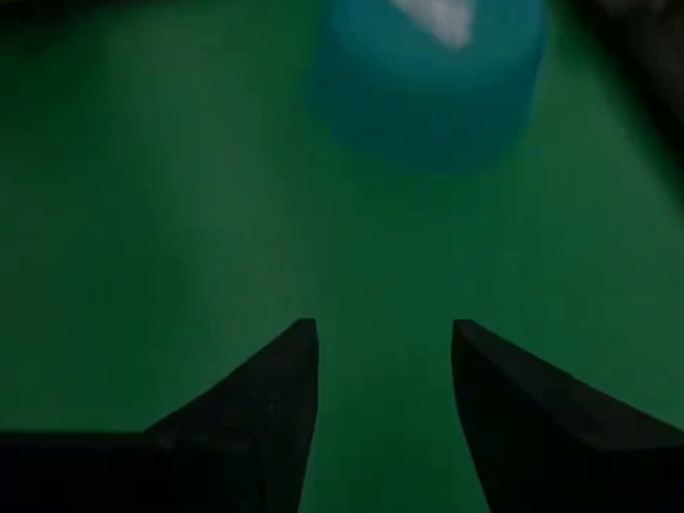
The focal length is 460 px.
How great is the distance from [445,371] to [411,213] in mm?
70

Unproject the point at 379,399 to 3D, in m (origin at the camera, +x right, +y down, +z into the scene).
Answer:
(0.014, 0.055, 0.177)

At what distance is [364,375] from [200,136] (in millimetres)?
139

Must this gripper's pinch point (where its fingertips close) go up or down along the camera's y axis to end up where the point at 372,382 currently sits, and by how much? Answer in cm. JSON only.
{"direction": "down", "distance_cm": 3.0}

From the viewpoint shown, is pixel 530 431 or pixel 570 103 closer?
pixel 530 431

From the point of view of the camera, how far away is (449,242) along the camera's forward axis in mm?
201

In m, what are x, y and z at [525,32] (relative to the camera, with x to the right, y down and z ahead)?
(0.072, -0.088, 0.182)

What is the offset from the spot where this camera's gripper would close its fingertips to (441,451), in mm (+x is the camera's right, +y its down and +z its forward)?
(26, 52, 61)

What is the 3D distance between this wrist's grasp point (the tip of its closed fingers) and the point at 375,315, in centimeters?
8.1

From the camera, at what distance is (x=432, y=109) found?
0.189 m

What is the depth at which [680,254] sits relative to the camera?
19.5 cm

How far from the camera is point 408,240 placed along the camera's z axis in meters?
0.202

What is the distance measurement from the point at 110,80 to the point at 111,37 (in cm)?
3.1

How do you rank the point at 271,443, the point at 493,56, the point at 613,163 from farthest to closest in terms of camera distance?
the point at 613,163
the point at 493,56
the point at 271,443

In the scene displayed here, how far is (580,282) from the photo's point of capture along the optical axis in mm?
192

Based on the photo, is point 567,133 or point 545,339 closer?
point 545,339

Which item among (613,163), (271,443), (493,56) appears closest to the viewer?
(271,443)

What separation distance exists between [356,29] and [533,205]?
107 mm

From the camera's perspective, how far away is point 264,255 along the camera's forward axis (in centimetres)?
20.2

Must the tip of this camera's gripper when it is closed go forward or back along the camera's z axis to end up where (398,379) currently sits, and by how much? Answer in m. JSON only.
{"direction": "forward", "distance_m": 0.071}

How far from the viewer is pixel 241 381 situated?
0.074 m

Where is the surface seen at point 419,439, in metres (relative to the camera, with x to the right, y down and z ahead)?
(0.029, 0.068, 0.172)

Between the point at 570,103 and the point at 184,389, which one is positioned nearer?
the point at 184,389

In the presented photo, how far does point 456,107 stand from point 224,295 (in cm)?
12.3

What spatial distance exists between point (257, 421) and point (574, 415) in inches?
1.70

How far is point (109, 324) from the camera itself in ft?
0.633

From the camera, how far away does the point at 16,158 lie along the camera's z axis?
0.226 m
